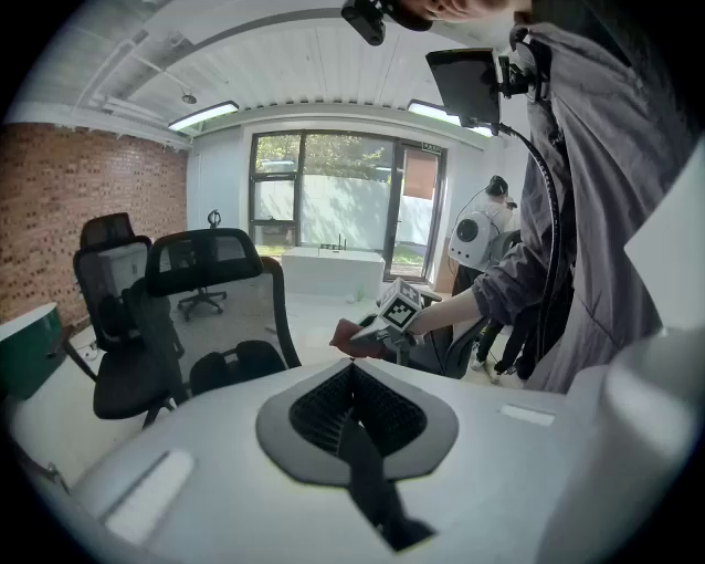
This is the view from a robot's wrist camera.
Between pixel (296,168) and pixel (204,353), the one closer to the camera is pixel (204,353).
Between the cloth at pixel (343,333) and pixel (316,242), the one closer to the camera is the cloth at pixel (343,333).
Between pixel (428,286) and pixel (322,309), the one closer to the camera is pixel (322,309).
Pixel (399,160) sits 8.1 feet from the camera.
